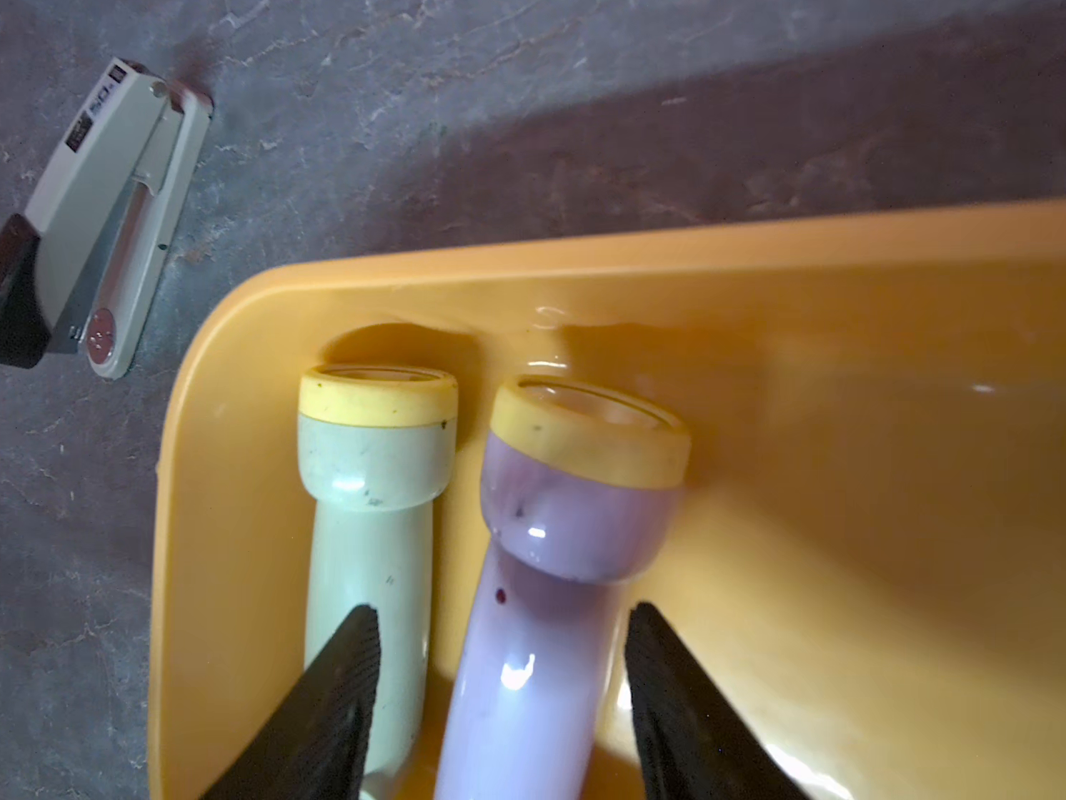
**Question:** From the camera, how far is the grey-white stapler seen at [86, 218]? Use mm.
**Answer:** 221

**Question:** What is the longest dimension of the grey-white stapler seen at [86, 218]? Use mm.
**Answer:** 142

